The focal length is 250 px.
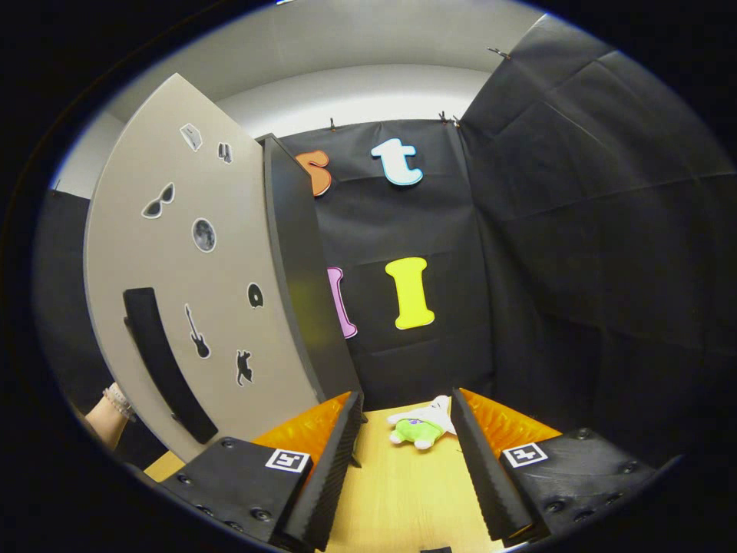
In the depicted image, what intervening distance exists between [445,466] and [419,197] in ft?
1.986

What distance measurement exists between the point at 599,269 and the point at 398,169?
478 mm

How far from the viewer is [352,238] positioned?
0.530 metres

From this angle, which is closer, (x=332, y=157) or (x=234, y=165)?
(x=234, y=165)

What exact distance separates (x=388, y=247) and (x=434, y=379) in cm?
35.7

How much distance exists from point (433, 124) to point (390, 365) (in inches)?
27.85

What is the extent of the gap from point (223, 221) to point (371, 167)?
447mm

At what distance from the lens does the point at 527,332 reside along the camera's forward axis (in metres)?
0.401

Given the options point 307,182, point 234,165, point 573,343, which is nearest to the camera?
point 234,165

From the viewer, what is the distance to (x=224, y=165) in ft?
0.595

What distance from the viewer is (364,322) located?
0.522m

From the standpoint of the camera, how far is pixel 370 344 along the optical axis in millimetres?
520

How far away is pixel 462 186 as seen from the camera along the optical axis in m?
0.521

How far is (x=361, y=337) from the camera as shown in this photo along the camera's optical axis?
20.54 inches

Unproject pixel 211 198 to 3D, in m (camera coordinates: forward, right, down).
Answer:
(0.165, -0.132, -0.072)

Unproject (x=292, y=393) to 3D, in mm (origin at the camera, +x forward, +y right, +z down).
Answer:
(207, -77, 127)

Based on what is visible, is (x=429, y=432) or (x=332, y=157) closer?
(x=429, y=432)

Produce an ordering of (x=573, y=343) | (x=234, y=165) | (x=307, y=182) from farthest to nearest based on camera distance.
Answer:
(x=307, y=182) → (x=573, y=343) → (x=234, y=165)

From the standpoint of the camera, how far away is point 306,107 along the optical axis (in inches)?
23.00

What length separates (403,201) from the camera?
528 millimetres

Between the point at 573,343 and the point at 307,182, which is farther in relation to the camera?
the point at 307,182

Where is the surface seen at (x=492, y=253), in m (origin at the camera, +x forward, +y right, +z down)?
(0.478, 0.263, -0.057)

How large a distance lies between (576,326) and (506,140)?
1.346 ft
